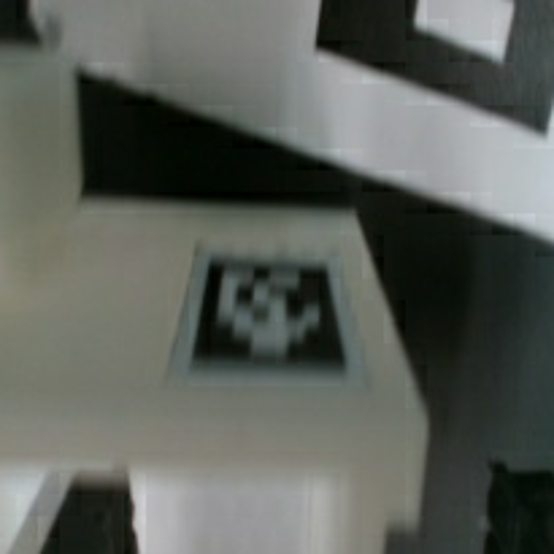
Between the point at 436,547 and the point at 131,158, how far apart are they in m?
0.091

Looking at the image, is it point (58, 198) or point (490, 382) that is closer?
point (58, 198)

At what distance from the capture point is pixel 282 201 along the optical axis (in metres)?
0.090

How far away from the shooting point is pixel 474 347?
0.319ft

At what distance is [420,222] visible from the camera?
9.1 centimetres

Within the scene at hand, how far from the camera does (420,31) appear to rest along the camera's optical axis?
0.082m

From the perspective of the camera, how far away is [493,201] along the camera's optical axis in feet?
0.295

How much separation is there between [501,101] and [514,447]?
0.048 meters

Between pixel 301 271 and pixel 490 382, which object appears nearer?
pixel 301 271

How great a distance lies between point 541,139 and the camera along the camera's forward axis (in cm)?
8.7

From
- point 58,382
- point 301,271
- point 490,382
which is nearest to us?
point 58,382

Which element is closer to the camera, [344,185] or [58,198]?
[58,198]

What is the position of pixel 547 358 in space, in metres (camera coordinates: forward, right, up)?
(0.098, 0.062, -0.011)

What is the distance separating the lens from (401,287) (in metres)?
0.094

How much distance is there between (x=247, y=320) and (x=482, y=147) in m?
0.056

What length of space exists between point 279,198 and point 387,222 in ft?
0.076

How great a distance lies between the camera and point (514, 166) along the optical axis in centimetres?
8.8

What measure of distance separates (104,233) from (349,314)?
1.77 inches

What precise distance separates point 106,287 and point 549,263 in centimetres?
9.0

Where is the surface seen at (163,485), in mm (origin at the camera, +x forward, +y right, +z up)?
(103, -27, -28)

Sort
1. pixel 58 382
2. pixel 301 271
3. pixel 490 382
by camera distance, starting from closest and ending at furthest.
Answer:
pixel 58 382 < pixel 301 271 < pixel 490 382

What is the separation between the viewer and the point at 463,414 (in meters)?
0.101

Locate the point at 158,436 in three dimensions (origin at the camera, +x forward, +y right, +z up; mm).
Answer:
(48, -13, -10)
